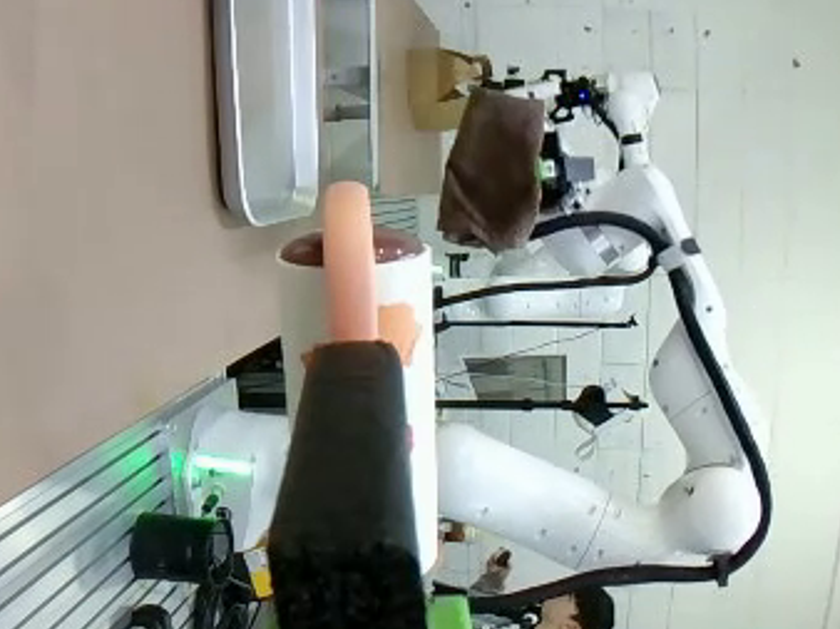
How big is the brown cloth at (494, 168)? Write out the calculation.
Actual size ≈ 15.2 cm
Edges: (482, 245), (507, 95)
Apparent size = √((507 - 482)² + (245 - 95)²) = 152 px
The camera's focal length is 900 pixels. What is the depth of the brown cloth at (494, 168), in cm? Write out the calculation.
Depth = focal length × actual size / apparent size = 900 × 15.2 / 152 = 90.0 cm
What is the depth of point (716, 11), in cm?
333.3
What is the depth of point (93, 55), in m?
0.587
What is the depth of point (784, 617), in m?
4.130
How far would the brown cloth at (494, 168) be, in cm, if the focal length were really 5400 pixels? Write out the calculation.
Depth = focal length × actual size / apparent size = 5400 × 15.2 / 152 = 540.0 cm
